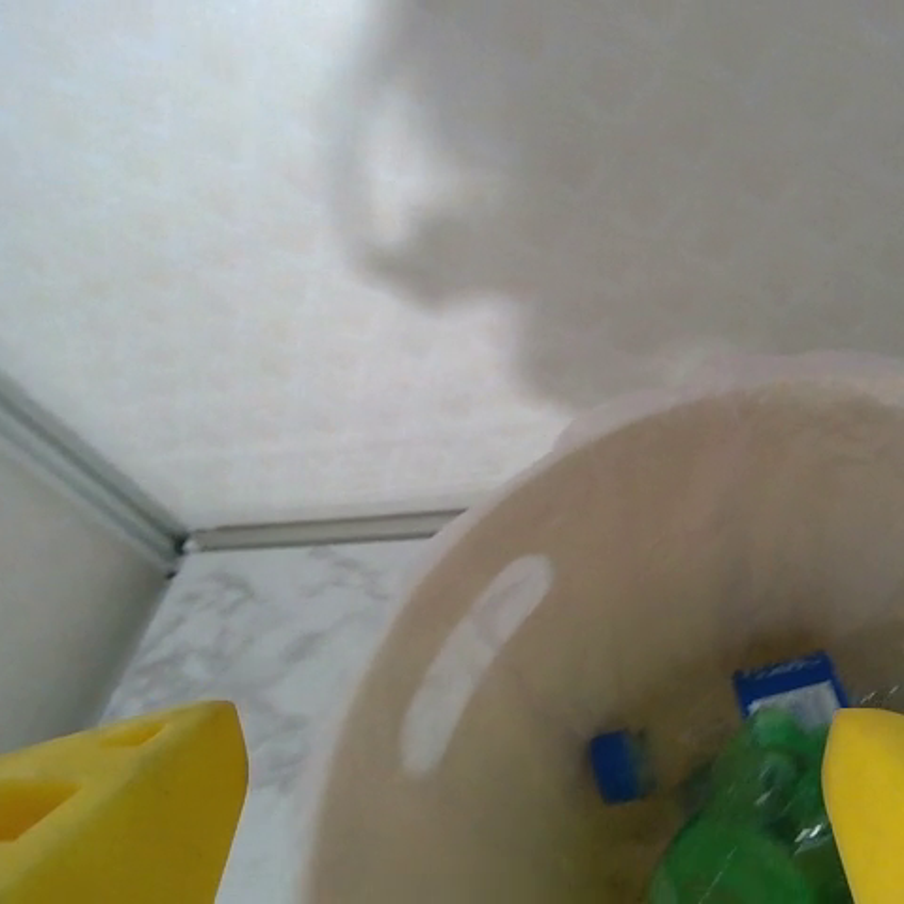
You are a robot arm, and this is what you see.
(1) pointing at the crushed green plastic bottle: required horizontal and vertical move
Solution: right by 8.1 centimeters / down by 16.6 centimeters
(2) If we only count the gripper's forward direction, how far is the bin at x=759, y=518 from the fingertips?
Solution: 18.6 centimeters
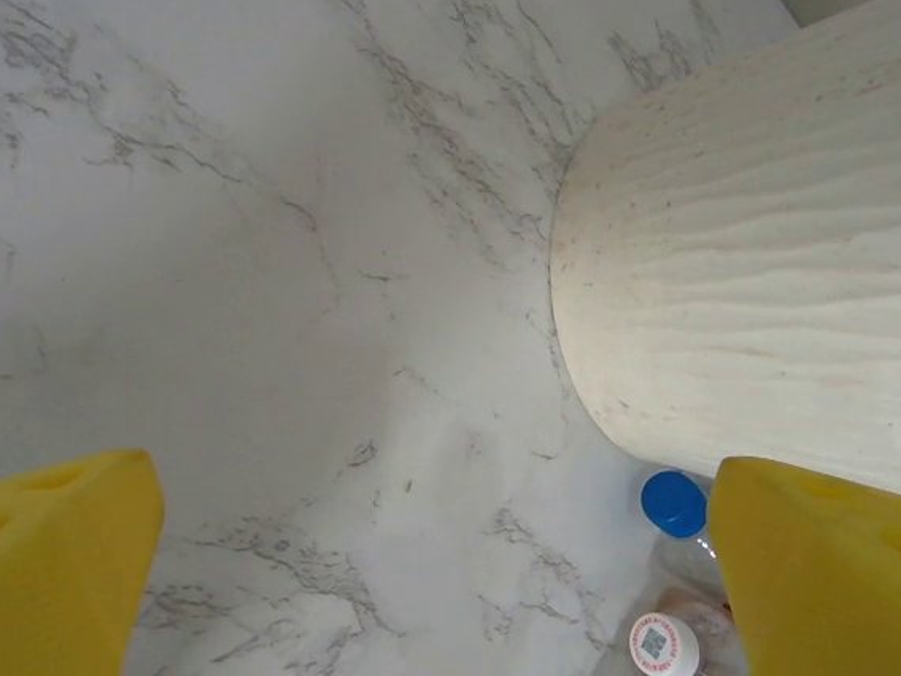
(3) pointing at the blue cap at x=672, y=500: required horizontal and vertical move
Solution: right by 12.5 centimeters / down by 18.3 centimeters
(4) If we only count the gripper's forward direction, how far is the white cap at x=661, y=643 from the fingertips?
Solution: 12.0 centimeters
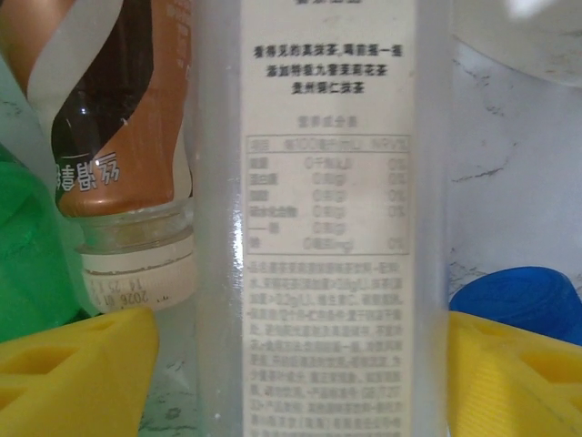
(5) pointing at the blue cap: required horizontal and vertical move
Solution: right by 6.3 centimeters / up by 0.8 centimeters
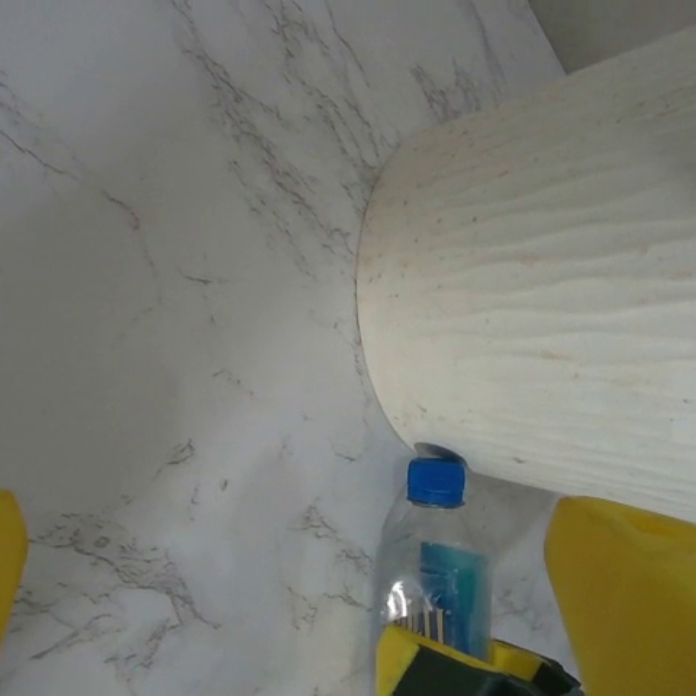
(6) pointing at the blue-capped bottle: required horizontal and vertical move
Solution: right by 7.5 centimeters / down by 17.2 centimeters
